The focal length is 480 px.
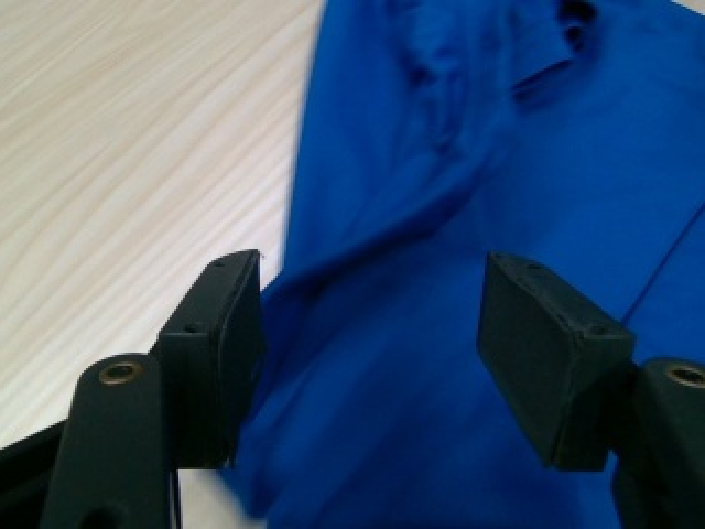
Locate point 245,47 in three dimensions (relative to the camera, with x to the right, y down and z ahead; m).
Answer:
(-0.050, -0.101, 0.221)

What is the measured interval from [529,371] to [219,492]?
4.01 inches

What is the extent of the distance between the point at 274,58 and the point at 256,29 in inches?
0.88

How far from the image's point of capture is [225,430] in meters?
0.075

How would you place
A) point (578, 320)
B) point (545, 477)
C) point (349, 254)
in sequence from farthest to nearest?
point (349, 254)
point (545, 477)
point (578, 320)

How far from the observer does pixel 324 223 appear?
0.578ft

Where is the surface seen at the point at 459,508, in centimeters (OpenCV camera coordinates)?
(3.0, 6.9, 13.7)

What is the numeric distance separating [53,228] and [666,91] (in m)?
0.252

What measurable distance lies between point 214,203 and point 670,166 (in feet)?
0.569

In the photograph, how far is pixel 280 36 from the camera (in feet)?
0.730

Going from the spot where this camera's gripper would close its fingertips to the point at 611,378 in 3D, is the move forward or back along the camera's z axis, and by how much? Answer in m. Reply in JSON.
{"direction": "back", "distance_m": 0.041}

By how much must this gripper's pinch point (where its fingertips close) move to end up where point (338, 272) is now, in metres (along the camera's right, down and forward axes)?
(-0.010, -0.005, 0.054)

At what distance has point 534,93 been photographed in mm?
200

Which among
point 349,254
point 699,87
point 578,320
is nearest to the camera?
point 578,320

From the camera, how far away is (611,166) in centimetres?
18.4

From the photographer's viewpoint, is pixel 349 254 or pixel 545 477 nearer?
pixel 545 477

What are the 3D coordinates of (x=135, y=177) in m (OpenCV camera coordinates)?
(-0.089, -0.035, 0.190)

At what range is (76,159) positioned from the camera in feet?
0.643

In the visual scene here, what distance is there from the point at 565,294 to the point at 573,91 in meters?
0.149

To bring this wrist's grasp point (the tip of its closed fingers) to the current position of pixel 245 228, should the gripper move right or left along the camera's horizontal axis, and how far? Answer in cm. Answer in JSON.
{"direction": "left", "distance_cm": 4.5}

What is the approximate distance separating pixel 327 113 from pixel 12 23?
0.179m

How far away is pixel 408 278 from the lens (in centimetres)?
16.6

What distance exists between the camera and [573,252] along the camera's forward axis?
16.9cm

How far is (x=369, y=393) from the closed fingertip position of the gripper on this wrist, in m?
0.049

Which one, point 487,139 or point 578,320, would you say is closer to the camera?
point 578,320

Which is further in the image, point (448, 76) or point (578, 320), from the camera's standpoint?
point (448, 76)

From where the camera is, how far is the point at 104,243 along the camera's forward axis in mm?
178
